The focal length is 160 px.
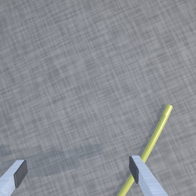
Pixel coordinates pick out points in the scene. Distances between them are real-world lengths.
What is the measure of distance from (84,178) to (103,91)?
0.093 meters

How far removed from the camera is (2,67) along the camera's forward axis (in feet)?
0.606

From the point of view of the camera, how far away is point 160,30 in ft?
0.589

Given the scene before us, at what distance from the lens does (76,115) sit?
0.171 m

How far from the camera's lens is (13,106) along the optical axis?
0.177 m

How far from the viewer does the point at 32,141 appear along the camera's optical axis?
0.557 feet

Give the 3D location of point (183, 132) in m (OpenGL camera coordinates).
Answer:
(0.084, -0.034, -0.162)

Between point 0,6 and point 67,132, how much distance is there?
17.2 centimetres

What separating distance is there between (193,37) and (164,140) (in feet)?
0.362

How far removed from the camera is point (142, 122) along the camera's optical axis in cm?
16.6

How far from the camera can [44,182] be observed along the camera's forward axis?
0.534ft

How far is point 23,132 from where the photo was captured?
172 mm

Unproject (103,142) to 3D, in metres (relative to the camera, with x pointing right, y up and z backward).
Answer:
(0.005, -0.047, -0.165)

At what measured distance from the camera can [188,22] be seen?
0.587 ft

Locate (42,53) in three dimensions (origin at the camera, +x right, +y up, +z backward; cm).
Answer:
(-6.3, 5.0, -18.4)
